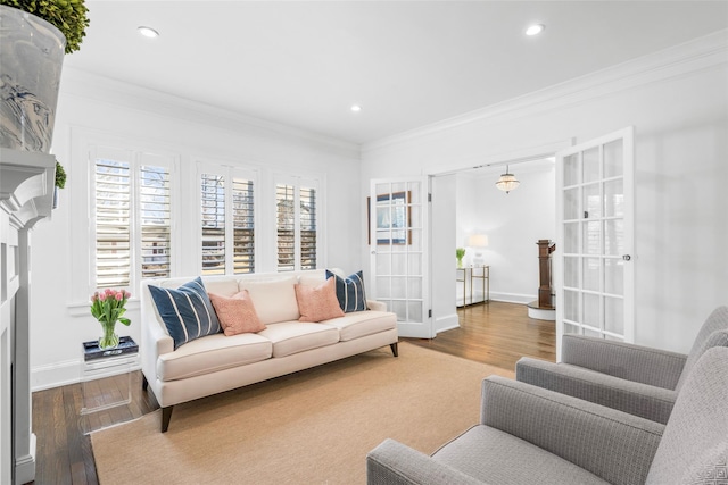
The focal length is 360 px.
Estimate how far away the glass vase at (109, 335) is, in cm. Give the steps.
Opposite edges: (108, 321), (108, 349)
True size ~ 20.5 cm
Size in pixels = 349 - 321 = 28 px
Distance from the camera = focal length * true size / size in pixels = 360 * 20.5 / 28 = 263.6 cm
